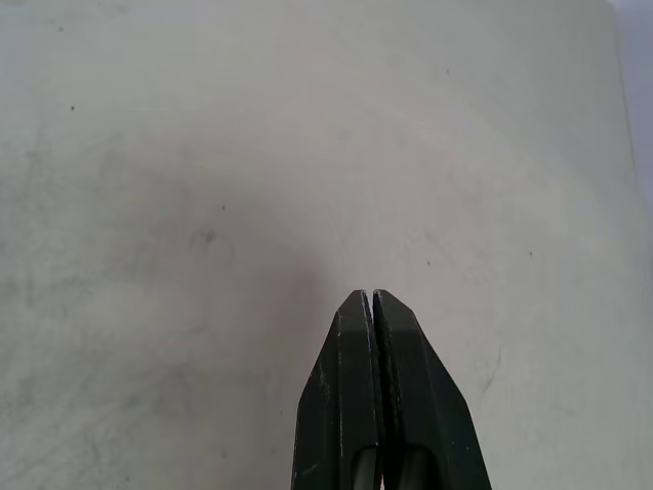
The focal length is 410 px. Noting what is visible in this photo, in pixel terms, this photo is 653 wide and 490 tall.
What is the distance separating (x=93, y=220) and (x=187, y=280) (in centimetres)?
3.1

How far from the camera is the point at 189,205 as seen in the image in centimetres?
13.0

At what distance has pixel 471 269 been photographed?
18.9 cm

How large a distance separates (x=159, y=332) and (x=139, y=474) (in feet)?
0.115

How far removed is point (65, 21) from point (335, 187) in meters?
0.103

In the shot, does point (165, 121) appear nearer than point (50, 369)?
No

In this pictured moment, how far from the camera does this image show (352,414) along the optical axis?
6.3 centimetres

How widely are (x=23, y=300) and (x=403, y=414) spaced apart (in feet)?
0.312

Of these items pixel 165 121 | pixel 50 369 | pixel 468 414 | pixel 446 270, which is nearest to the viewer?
pixel 468 414

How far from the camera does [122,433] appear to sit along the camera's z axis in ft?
0.326

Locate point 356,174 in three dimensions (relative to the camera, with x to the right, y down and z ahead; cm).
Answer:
(1.2, -2.9, 16.6)

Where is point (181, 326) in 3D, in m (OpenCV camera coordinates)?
(-0.042, 0.023, 0.116)

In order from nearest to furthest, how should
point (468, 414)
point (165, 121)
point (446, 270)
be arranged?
point (468, 414)
point (165, 121)
point (446, 270)

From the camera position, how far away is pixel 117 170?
0.395 ft

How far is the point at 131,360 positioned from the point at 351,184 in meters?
0.100

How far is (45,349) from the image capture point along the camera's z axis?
9.7 cm

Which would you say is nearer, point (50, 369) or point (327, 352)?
point (327, 352)

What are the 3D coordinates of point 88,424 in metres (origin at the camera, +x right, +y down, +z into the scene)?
(-0.058, 0.044, 0.096)

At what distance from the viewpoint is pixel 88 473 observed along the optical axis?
9.4cm

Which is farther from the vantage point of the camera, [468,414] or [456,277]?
[456,277]

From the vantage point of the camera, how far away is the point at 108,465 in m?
0.096

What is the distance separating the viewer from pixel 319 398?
67 mm
